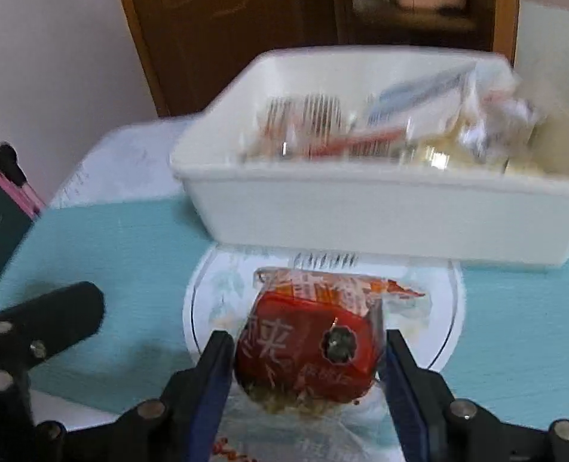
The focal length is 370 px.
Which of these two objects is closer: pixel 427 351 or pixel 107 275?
pixel 427 351

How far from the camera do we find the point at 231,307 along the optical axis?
10.10 inches

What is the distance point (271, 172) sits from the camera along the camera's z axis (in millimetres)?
221

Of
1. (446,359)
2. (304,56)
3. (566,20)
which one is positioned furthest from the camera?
(566,20)

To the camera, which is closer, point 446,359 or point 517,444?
point 517,444

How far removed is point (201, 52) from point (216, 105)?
1.27 m

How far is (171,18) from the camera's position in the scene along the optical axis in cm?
127.3

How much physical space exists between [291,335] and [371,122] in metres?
0.26

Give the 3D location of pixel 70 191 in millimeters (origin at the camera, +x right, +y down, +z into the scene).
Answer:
(-291, -55, 433)

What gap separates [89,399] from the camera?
0.21 m

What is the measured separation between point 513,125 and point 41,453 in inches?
14.72

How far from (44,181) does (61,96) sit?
0.952 ft

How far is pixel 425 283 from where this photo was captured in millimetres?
240

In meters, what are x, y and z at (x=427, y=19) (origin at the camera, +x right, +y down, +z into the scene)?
(0.313, -0.482, 0.681)

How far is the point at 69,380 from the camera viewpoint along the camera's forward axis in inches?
9.00

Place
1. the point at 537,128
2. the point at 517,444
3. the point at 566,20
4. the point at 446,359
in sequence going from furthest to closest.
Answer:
the point at 566,20, the point at 537,128, the point at 446,359, the point at 517,444

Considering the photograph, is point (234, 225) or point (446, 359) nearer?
point (446, 359)

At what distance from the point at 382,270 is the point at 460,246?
59mm

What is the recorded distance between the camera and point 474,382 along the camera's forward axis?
0.598ft

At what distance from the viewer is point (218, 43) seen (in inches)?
52.50

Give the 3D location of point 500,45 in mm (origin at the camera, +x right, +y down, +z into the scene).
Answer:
(448, -399, 601)

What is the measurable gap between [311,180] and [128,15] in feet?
4.99

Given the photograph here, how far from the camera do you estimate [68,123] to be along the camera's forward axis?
3.447 feet
